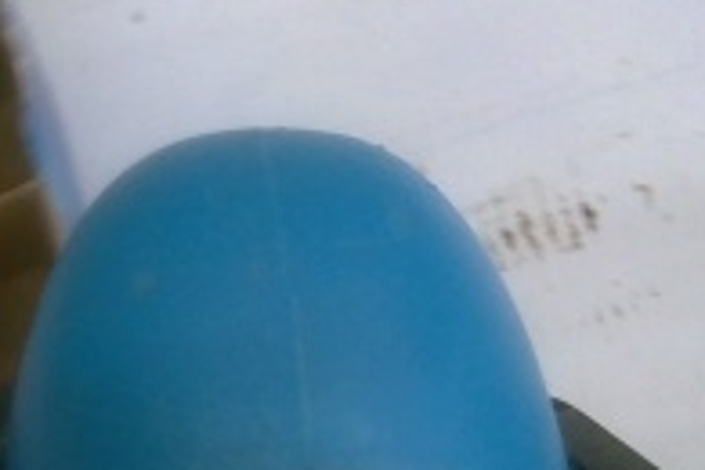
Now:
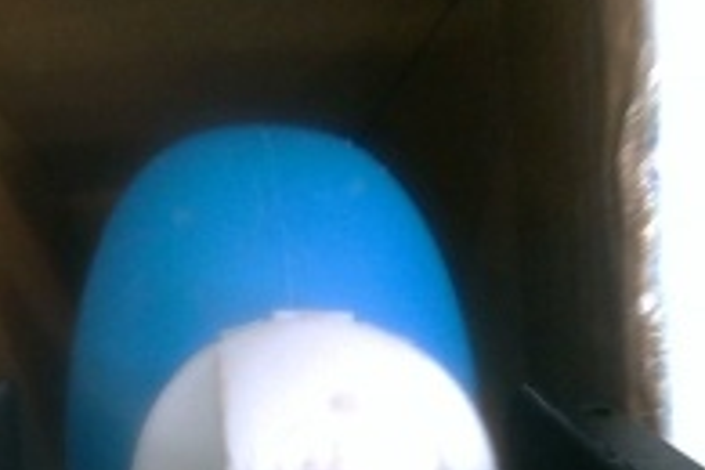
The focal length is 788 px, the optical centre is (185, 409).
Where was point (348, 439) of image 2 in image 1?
moved
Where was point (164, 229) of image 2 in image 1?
moved
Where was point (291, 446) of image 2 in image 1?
moved
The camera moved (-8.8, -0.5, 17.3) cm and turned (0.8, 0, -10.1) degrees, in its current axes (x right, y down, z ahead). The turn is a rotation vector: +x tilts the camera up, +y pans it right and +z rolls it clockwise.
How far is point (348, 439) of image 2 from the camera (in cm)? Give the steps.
Match in image 1: it moved, so can't triangulate
Depth by eye ≈ 6.1 cm
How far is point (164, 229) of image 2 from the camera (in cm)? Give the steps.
Match in image 1: it moved, so can't triangulate
Depth by eye ≈ 9.7 cm
